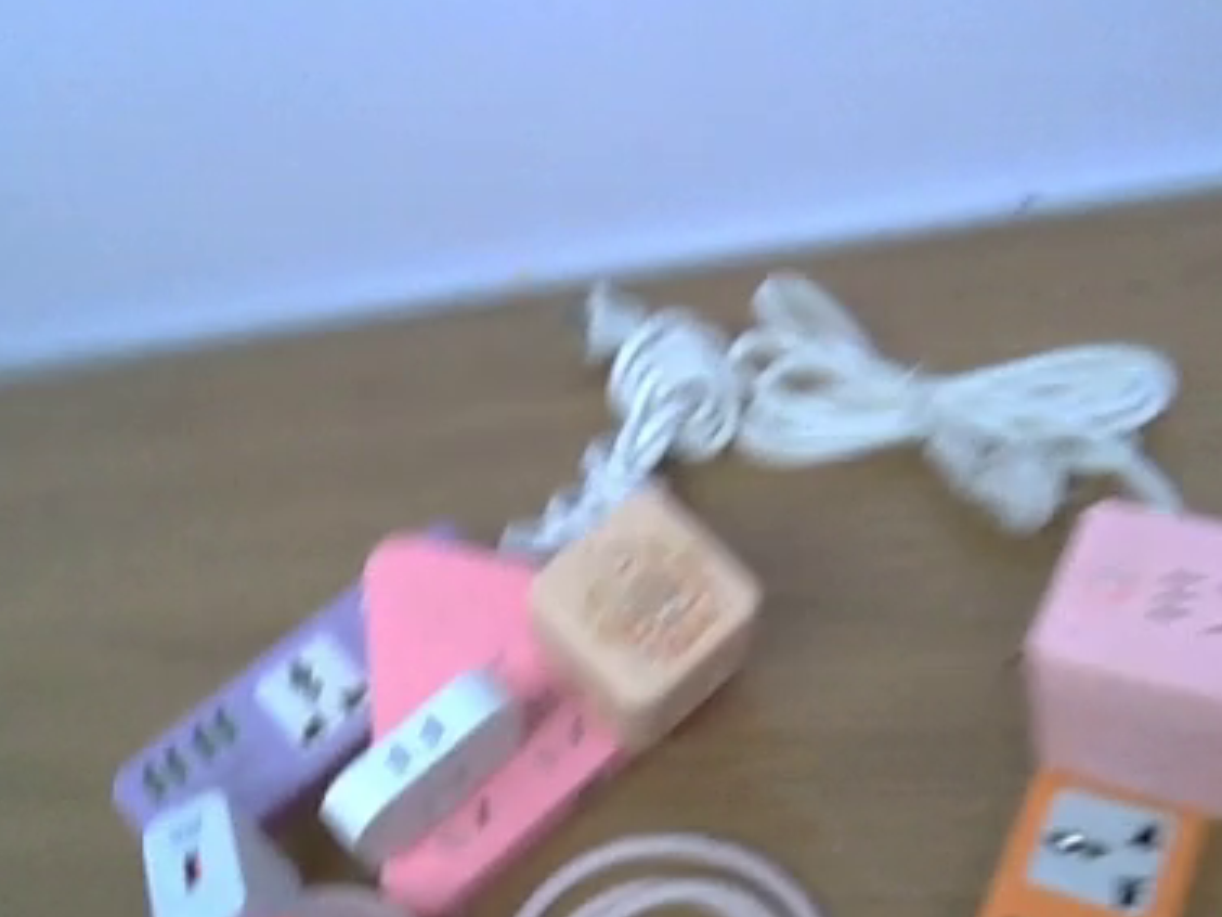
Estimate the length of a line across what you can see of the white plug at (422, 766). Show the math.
True span ≈ 6.6 cm
Endpoints: (340, 841), (509, 689)
Span in the image = √((509 − 340)² + (841 − 689)²) = 227 px
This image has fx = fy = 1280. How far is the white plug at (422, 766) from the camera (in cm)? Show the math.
Distance from the camera = focal length × true span ÷ span in the image = 1280 × 6.6 ÷ 227 = 37.2 cm
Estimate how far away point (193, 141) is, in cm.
64.9
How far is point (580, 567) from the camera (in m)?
0.396
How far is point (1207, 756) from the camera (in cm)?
34.0
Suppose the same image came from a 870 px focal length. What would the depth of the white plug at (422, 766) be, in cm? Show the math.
Distance from the camera = focal length × true span ÷ span in the image = 870 × 6.6 ÷ 227 = 25.3 cm
